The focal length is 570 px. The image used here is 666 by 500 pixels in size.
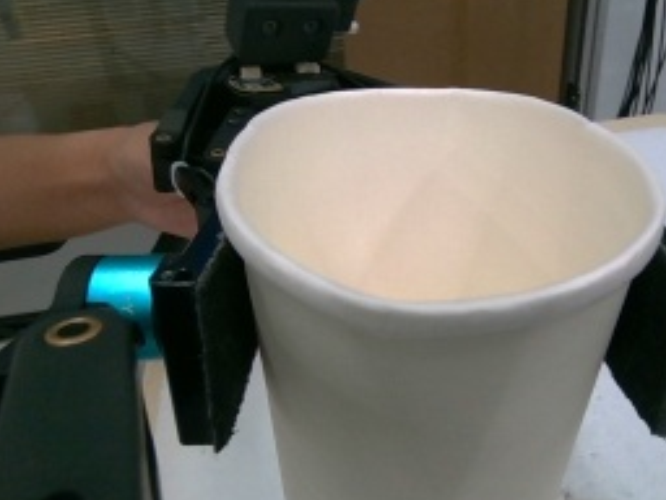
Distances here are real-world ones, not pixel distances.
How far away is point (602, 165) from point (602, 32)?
6.643ft

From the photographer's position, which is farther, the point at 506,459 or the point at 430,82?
the point at 430,82

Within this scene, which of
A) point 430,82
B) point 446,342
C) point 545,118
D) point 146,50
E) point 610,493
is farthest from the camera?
point 430,82

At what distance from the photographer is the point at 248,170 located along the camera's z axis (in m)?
0.09

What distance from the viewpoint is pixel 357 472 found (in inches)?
3.19

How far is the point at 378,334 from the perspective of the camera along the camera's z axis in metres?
0.06

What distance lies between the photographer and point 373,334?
0.206 feet

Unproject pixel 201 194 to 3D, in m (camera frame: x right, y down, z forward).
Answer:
(-0.044, -0.019, 0.195)

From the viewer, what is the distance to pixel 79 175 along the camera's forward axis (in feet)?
1.07

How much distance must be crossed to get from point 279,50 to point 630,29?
1942 mm

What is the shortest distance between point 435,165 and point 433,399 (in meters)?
0.05

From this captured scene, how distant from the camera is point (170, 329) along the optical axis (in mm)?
78

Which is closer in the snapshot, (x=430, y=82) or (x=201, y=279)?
(x=201, y=279)

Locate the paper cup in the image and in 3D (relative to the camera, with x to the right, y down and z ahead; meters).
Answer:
(435, 332), at (0.011, 0.009, 0.061)

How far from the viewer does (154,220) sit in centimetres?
32.1

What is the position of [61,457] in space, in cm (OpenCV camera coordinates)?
(-2.5, 1.9, 5.3)

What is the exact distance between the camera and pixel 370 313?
2.41 inches

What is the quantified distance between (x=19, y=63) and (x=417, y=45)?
3.789 ft
